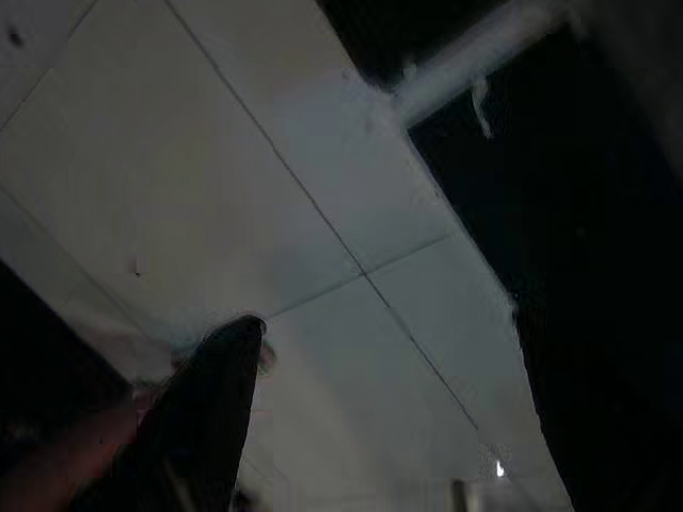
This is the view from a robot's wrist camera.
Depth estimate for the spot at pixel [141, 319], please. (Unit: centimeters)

99.8

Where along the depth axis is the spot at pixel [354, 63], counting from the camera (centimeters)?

60.1

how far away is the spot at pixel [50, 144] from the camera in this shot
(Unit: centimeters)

84.0

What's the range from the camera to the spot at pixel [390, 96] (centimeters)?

60.8

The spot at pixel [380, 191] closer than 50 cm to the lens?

no

